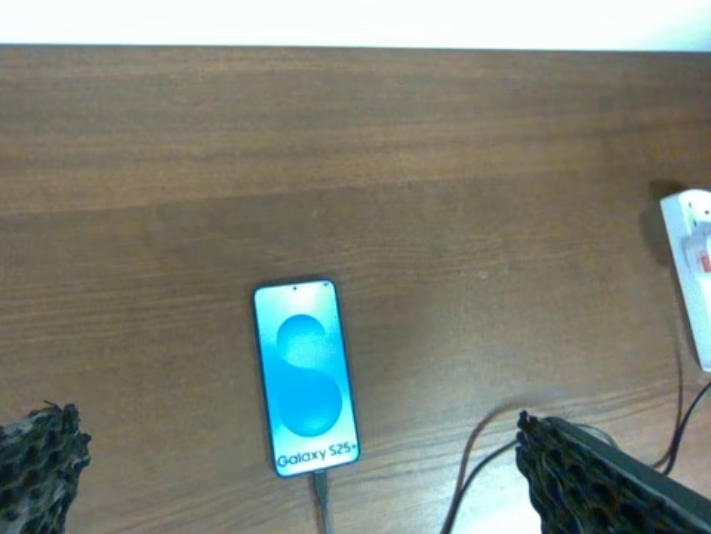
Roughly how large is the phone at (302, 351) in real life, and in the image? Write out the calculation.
Actual span ≈ 15.7 cm
Edge pixels: (293, 283), (318, 469)
Span in the image = √((318 - 293)² + (469 - 283)²) = 188 px
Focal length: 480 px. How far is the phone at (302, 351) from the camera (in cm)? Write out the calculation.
Distance from the camera = focal length · actual span / span in the image = 480 · 15.7 / 188 = 40.1 cm
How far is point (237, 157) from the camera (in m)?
0.437
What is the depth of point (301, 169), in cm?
45.2
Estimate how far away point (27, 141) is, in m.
0.391
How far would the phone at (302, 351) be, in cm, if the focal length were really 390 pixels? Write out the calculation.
Distance from the camera = focal length · actual span / span in the image = 390 · 15.7 / 188 = 32.6 cm
